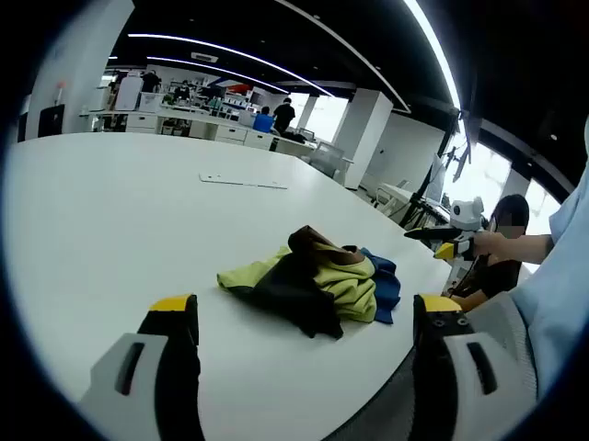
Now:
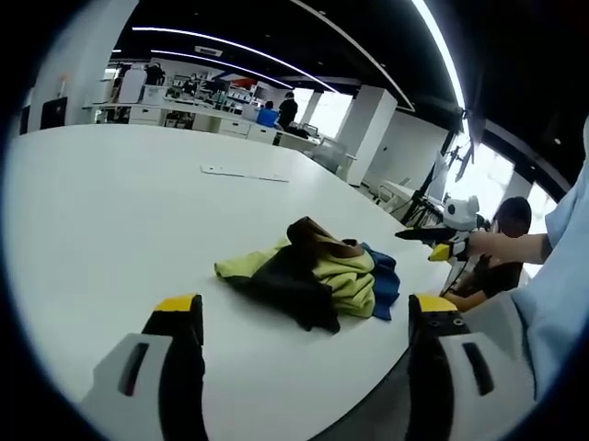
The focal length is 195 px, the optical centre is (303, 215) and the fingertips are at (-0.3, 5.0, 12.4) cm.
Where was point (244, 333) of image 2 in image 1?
[248, 341]
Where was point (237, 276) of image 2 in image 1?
[240, 286]
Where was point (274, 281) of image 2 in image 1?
[277, 290]
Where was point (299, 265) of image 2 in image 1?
[301, 273]
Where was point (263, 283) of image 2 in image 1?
[266, 292]
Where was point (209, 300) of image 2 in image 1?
[212, 310]
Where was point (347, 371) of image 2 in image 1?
[351, 375]
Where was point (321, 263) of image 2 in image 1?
[322, 270]
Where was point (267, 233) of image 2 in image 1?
[267, 241]
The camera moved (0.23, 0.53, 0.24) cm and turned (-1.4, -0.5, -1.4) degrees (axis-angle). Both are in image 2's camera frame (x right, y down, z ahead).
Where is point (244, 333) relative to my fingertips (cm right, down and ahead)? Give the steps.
Same point in image 1: (248, 341)
Lens distortion: too large to triangulate
Estimated depth ≈ 17.6 cm
Right of the camera ≈ -6.4 cm
Down from the camera ≈ 12.9 cm
From the fingertips = (right, down, depth) - fingertips = (-6.4, 12.9, 17.6) - (-0.3, 5.0, 12.4) = (-6.1, 7.9, 5.2) cm
Would the fingertips close on that exact spot? no
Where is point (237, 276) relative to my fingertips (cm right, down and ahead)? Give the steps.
Same point in image 1: (240, 286)
Lens distortion: small
Corrected for the turn = (240, 286) rotated by (1.4, 0.5, 1.4) degrees = (241, 279)
Disparity in x = 241 - 237 = 4 px, too small to triangulate
Estimated depth ≈ 21.7 cm
Right of the camera ≈ -7.9 cm
Down from the camera ≈ 7.3 cm
From the fingertips = (right, down, depth) - fingertips = (-7.9, 7.3, 21.7) - (-0.3, 5.0, 12.4) = (-7.6, 2.3, 9.3) cm
Would the fingertips close on that exact spot? no
